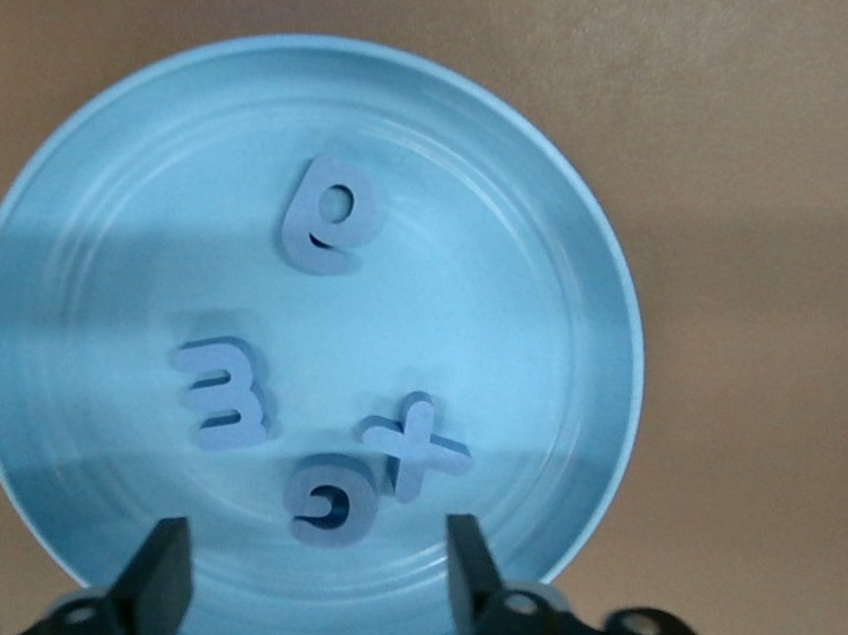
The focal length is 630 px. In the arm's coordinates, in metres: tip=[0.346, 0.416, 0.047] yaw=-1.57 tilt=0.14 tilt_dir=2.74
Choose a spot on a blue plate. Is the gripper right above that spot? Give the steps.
Blue plate: at (139, 249)
Spot straight below the gripper: (332, 463)
Offset right in the picture ≈ -0.058 m
Offset up in the picture ≈ 0.071 m
Picture right, in the arm's axes = (cos(yaw), sin(yaw)) = (cos(-1.57), sin(-1.57)) = (0.001, -1.000)
Picture up, in the arm's axes = (-sin(yaw), cos(yaw)) = (1.000, 0.001)
Move = offset right * picture right + offset up * picture up = -0.058 * (0.001, -1.000) + 0.071 * (1.000, 0.001) = (0.071, 0.058) m
Target = tip + move = (0.346, 0.416) + (0.071, 0.058) = (0.417, 0.474) m
Length of the move = sqrt(0.071^2 + 0.058^2) = 0.092 m
Lined up (within 0.02 m)? 0.092 >= 0.02, so no
